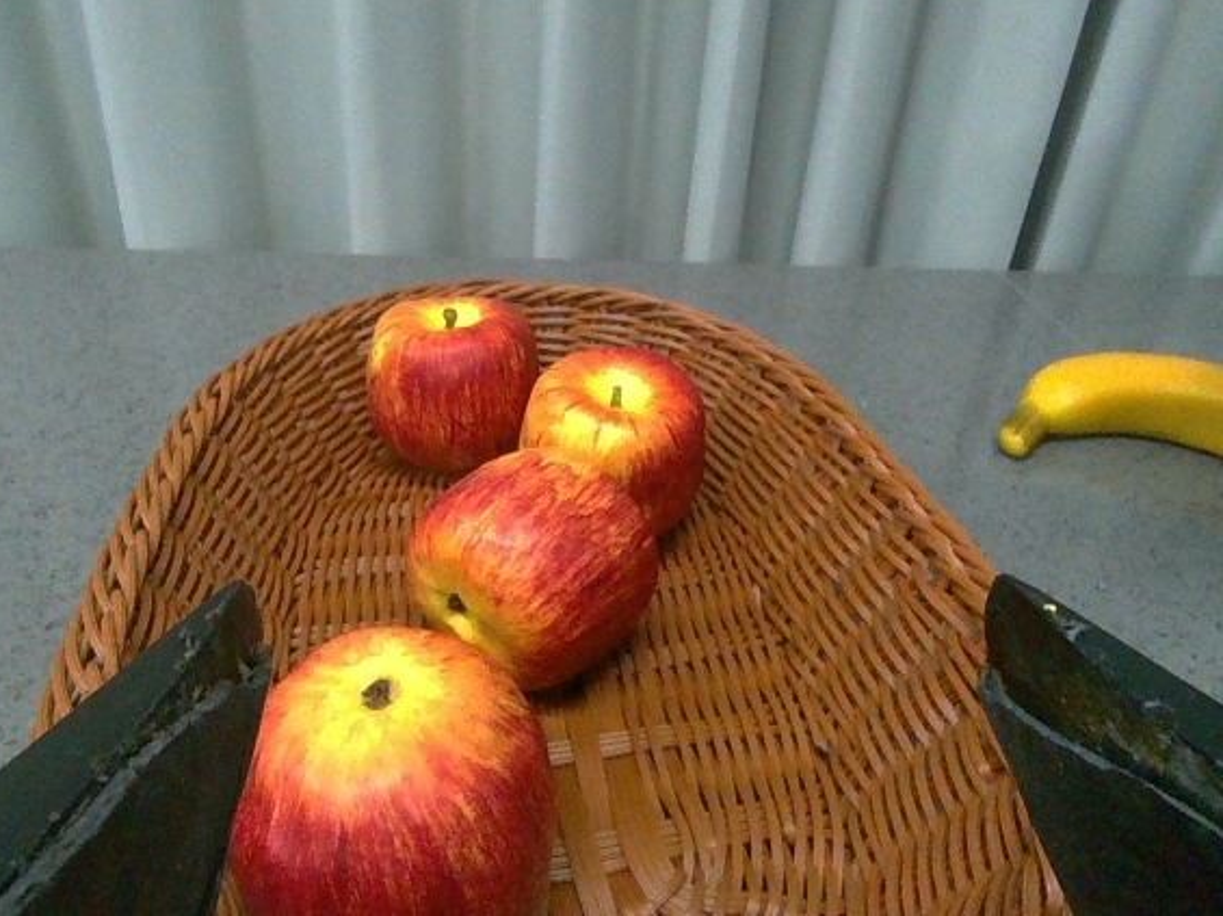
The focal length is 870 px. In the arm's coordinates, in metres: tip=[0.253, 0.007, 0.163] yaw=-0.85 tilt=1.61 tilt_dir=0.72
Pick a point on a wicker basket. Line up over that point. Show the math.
Wicker basket: at (782, 748)
Where the gripper would land: below the image
Offset right in the image ≈ 0.068 m
Offset up in the image ≈ 0.094 m
Image right, in the arm's axes = (cos(yaw), sin(yaw)) = (cos(-0.85), sin(-0.85)) = (0.660, -0.751)
Image up, in the arm's axes = (-sin(yaw), cos(yaw)) = (0.751, 0.660)
Move = offset right × image right + offset up × image up = 0.068 × (0.660, -0.751) + 0.094 × (0.751, 0.660) = (0.115, 0.011) m
Goal = tip + move = (0.253, 0.007) + (0.115, 0.011) = (0.368, 0.018) m
Length of the move = √(0.115² + 0.011²) = 0.116 m
Lined up already (within 0.02 m)? 0.116 ≥ 0.02, so no
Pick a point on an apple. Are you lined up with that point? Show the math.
Apple: at (533, 559)
Where the gripper would land: below the image
Offset right in the image ≈ -0.006 m
Offset up in the image ≈ 0.107 m
Image right, in the arm's axes = (cos(yaw), sin(yaw)) = (cos(-0.85), sin(-0.85)) = (0.660, -0.751)
Image up, in the arm's axes = (-sin(yaw), cos(yaw)) = (0.751, 0.660)
Move = offset right × image right + offset up × image up = -0.006 × (0.660, -0.751) + 0.107 × (0.751, 0.660) = (0.076, 0.075) m
Goal = tip + move = (0.253, 0.007) + (0.076, 0.075) = (0.329, 0.082) m
Length of the move = √(0.076² + 0.075²) = 0.107 m
Lined up (within 0.02 m)? 0.107 ≥ 0.02, so no
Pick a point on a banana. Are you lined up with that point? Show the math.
Banana: at (1096, 395)
Where the gripper would land: below the image
Offset right in the image ≈ 0.267 m
Offset up in the image ≈ 0.287 m
Image right, in the arm's axes = (cos(yaw), sin(yaw)) = (cos(-0.85), sin(-0.85)) = (0.660, -0.751)
Image up, in the arm's axes = (-sin(yaw), cos(yaw)) = (0.751, 0.660)
Move = offset right × image right + offset up × image up = 0.267 × (0.660, -0.751) + 0.287 × (0.751, 0.660) = (0.392, -0.011) m
Goal = tip + move = (0.253, 0.007) + (0.392, -0.011) = (0.645, -0.004) m
Length of the move = √(0.392² + (-0.011)²) = 0.392 m
Lined up (within 0.02 m)? 0.392 ≥ 0.02, so no
